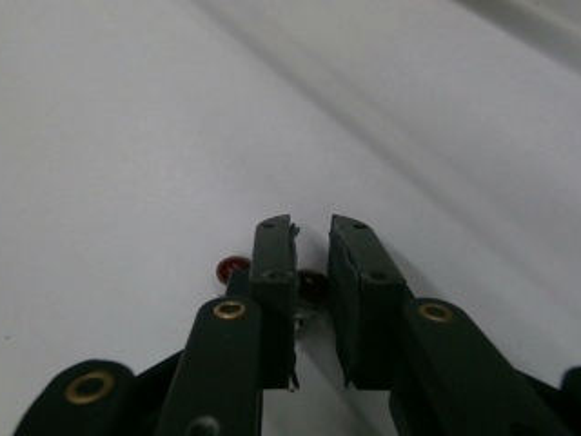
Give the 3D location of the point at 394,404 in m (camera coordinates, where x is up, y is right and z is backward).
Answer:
(-0.036, 0.020, -0.076)

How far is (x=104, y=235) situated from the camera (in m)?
0.121

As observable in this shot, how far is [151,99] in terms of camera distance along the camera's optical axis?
0.453 feet

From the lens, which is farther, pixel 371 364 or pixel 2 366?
pixel 2 366

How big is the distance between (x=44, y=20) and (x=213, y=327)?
0.159 m

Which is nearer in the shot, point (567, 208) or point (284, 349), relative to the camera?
point (284, 349)

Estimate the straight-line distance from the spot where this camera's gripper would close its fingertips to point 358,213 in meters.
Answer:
0.021

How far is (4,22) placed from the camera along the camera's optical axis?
0.510ft

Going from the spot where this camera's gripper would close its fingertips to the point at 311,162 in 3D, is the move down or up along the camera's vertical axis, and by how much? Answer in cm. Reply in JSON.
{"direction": "up", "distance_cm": 2.6}

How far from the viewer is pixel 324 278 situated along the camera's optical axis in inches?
3.71

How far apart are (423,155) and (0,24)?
17.5 centimetres

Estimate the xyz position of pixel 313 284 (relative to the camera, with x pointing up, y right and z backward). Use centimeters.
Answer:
(-1.6, 0.5, -9.4)

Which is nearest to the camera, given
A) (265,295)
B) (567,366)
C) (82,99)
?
(265,295)

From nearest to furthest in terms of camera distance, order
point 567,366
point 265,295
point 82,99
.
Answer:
point 265,295 < point 567,366 < point 82,99

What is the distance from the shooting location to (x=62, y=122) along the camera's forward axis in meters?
0.137

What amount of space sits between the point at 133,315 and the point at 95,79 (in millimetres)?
90

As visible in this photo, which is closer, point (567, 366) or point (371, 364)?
point (371, 364)

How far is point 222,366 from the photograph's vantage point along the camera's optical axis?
57mm

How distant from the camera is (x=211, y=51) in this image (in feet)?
0.473

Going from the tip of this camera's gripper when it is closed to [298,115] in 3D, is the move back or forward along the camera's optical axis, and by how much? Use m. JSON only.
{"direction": "forward", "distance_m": 0.020}

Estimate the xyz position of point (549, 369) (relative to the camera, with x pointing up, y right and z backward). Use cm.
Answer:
(-3.9, 6.6, -10.3)

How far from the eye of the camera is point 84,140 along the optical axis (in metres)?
0.133

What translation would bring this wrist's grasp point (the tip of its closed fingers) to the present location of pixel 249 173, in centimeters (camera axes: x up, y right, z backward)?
(2.3, -1.6, -1.3)

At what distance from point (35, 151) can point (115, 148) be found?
3.0 cm

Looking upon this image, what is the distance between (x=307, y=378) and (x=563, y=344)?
6.7cm

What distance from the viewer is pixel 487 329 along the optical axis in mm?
107

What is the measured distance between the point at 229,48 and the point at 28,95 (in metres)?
0.078
